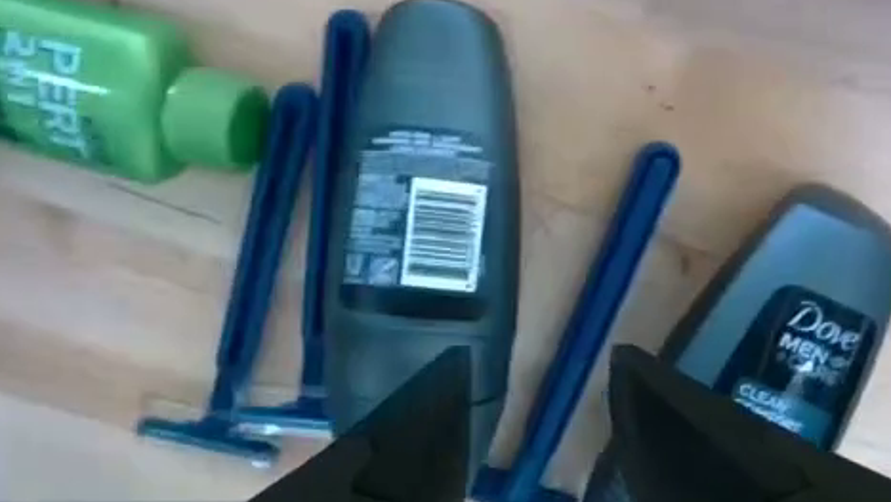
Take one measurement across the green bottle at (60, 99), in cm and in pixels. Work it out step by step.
True span: about 3.6 cm
Endpoints: (47, 154), (86, 2)
Apparent span = sqrt((86 - 47)^2 + (154 - 2)^2) = 157 px
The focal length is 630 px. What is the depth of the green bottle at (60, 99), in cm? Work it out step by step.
Depth = focal length * true span / apparent span = 630 * 3.6 / 157 = 14.4 cm
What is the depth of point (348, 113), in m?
0.140
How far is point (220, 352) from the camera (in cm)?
18.2
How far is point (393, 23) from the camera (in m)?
0.130
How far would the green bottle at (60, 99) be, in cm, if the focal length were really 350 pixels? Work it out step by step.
Depth = focal length * true span / apparent span = 350 * 3.6 / 157 = 8.0 cm
